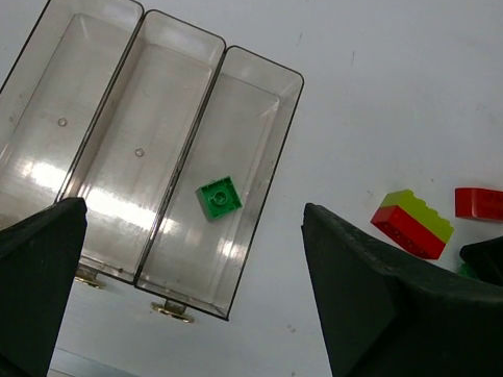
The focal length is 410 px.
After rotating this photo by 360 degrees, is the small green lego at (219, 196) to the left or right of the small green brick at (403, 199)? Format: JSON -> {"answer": "left"}
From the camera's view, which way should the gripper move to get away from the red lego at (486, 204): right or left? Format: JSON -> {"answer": "left"}
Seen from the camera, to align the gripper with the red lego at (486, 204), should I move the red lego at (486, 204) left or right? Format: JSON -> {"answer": "left"}
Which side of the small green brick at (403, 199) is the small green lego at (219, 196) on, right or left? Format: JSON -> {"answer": "left"}
